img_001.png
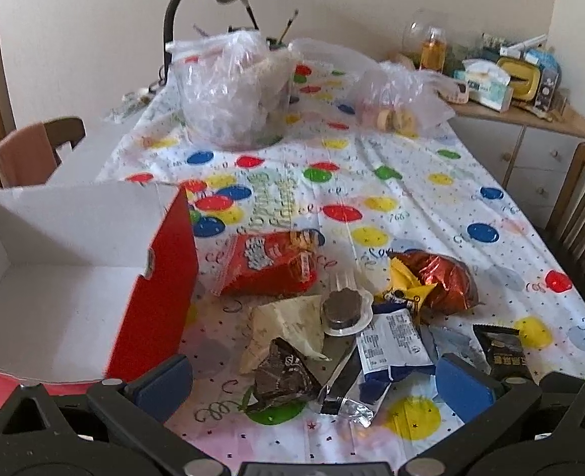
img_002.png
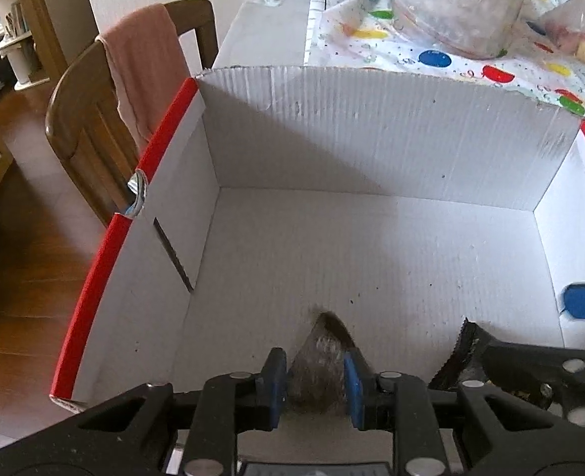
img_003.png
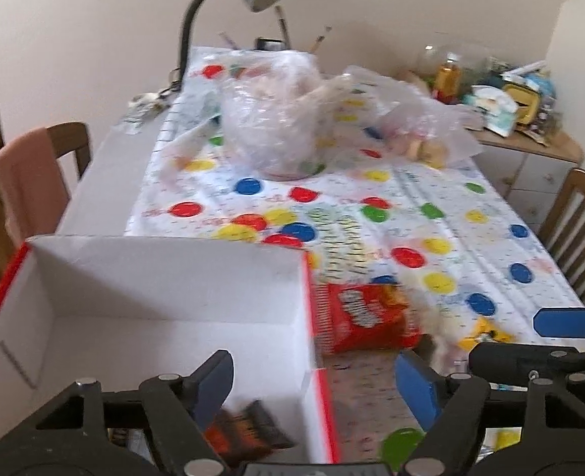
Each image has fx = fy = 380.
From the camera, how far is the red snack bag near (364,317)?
38.8 cm
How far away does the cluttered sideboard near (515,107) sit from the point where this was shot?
90.0 cm
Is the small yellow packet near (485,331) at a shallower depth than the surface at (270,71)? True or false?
true
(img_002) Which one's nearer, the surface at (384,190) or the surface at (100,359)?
the surface at (100,359)
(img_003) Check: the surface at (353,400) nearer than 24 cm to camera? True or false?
false
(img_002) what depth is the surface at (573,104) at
39.4 cm
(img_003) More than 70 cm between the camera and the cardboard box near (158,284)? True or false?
false
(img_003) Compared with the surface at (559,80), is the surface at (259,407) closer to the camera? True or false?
true
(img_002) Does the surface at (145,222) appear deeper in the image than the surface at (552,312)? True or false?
false
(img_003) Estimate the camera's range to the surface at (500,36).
101.6 cm
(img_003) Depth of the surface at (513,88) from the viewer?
99.1 cm
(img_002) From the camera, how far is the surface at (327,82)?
22.9 cm
